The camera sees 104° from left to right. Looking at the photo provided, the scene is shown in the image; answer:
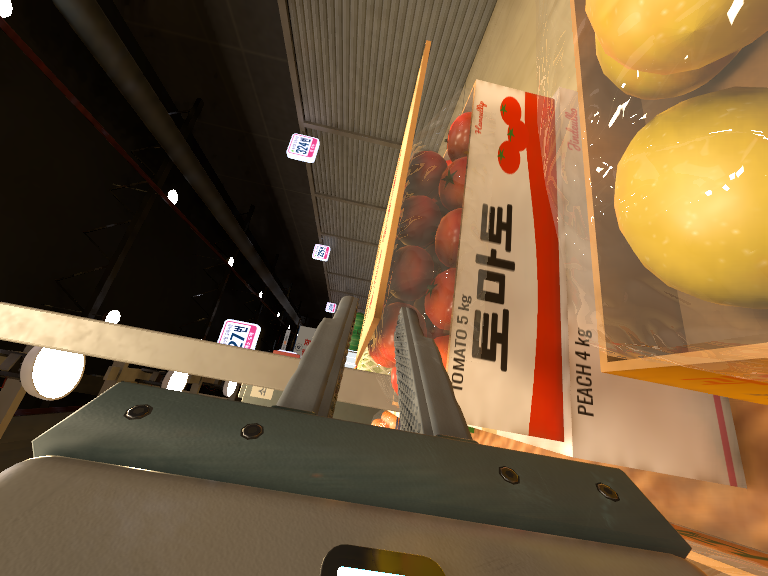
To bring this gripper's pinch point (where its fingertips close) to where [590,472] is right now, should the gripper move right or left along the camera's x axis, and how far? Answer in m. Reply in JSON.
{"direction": "right", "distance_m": 0.057}

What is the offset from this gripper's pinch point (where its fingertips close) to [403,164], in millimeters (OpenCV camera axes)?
(22, -126, 48)

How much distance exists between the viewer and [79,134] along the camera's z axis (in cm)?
740.8

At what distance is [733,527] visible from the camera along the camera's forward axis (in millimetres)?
262

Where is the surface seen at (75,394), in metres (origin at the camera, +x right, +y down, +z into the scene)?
(-9.046, 3.123, 8.781)

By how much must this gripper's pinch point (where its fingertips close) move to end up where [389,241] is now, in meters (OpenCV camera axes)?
(0.009, -0.057, 0.023)

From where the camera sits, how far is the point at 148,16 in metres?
7.743

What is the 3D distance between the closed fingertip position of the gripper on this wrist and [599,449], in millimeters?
225

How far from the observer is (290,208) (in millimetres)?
15258

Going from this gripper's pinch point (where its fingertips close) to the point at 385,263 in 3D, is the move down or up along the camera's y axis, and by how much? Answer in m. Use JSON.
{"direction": "up", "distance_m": 0.039}

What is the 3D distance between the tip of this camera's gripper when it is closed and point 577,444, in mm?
207

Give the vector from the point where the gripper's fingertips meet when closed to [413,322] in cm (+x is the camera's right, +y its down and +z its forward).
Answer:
(2.3, 0.0, -2.8)

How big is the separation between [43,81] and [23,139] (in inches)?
53.24

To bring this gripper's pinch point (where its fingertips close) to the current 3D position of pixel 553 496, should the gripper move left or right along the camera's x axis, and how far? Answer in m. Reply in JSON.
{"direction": "right", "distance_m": 0.042}

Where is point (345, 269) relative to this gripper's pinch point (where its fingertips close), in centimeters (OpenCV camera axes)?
(-151.9, -75.3, 1164.9)

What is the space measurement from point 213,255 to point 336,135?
39.166 ft

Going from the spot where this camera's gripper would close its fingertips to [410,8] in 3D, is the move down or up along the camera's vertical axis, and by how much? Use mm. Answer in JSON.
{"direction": "up", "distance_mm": 3400}

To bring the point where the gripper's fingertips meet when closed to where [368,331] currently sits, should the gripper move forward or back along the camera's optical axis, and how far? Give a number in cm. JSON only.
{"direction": "forward", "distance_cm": 5.3}

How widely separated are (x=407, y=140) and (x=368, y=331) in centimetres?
17.2

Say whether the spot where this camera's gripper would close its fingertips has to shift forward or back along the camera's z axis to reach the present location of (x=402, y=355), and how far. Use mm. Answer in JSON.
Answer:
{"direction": "back", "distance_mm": 48}
